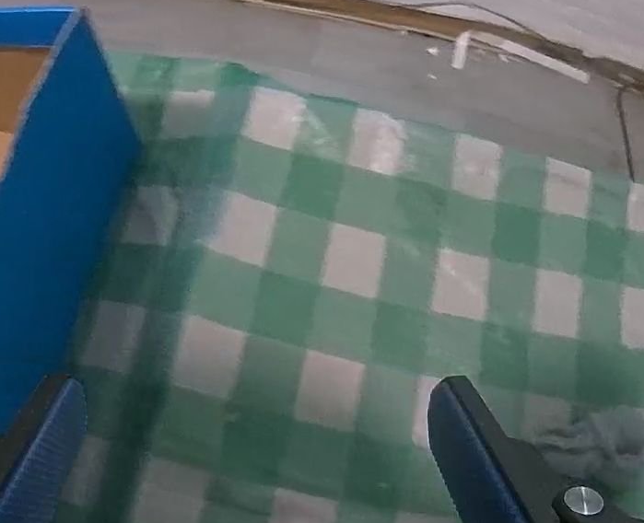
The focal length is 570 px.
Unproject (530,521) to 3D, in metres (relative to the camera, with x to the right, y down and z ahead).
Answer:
(0.032, 0.038, 0.074)

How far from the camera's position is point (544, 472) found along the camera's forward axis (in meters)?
0.086

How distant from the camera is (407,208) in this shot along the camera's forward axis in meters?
0.306

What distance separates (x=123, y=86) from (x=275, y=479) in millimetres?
249

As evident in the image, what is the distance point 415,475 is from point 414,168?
16.2 cm

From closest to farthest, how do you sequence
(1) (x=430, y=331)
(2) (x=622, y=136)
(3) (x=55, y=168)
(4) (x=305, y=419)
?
(3) (x=55, y=168) < (4) (x=305, y=419) < (1) (x=430, y=331) < (2) (x=622, y=136)

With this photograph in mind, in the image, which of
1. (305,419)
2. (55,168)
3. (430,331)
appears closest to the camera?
(55,168)

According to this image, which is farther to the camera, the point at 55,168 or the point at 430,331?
the point at 430,331

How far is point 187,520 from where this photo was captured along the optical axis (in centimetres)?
23.2

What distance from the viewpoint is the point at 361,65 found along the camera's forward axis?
2.706 ft

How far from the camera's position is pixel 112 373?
10.27 inches

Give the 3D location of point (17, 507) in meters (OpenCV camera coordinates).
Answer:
(-0.047, 0.040, 0.075)

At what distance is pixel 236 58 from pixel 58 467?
81.8 cm

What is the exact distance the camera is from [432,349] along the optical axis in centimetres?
28.6

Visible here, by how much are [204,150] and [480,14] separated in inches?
26.56

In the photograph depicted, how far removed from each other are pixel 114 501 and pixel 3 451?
17.6 centimetres

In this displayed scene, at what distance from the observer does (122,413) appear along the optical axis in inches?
9.94

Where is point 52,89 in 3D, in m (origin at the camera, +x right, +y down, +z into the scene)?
(-0.110, -0.071, 0.208)

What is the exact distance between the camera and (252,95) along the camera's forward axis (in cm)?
31.2

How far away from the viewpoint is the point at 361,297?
0.289m

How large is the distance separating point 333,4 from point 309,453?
0.777 m

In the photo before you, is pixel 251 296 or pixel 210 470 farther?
pixel 251 296

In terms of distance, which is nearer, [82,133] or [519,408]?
[82,133]
